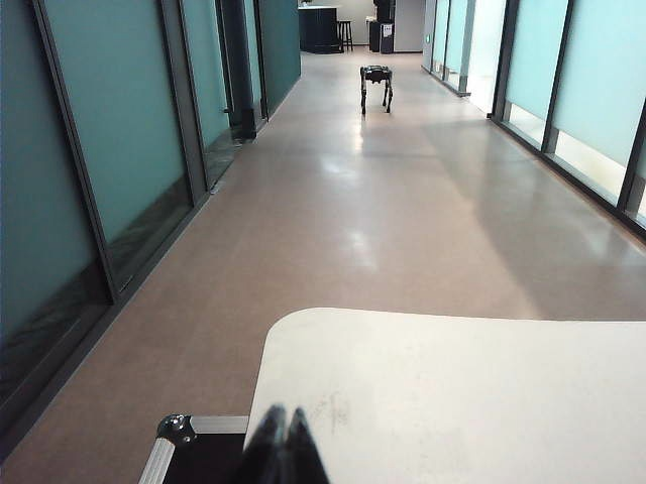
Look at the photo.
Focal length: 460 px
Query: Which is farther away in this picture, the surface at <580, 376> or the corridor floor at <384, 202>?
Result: the corridor floor at <384, 202>
